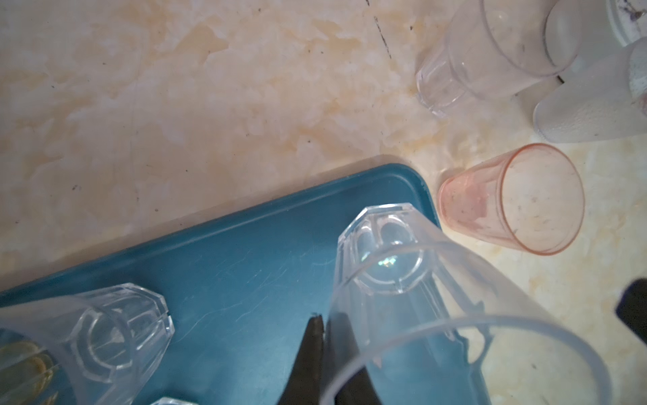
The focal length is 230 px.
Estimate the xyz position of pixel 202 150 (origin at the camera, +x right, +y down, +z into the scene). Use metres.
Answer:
(-0.104, -0.039, 0.190)

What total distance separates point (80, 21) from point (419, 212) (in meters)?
0.319

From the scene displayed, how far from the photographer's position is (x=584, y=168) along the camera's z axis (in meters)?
0.270

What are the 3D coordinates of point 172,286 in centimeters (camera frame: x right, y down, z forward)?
(-12.1, 6.3, 17.7)

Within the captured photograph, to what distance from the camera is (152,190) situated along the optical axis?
0.596 ft

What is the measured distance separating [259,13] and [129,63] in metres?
0.114

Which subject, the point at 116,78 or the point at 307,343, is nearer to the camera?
the point at 307,343

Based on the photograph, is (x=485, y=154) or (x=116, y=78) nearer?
(x=116, y=78)

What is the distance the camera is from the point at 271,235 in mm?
193

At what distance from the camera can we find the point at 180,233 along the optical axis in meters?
0.179

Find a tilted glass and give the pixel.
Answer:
[385,252]

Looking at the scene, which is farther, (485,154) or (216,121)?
(485,154)

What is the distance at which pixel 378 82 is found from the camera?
22.4 centimetres

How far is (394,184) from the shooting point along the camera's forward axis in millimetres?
218

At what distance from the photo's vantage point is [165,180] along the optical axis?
184 mm

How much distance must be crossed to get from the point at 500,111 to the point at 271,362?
328 millimetres

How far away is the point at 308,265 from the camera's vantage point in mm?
198

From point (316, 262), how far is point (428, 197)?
0.120m
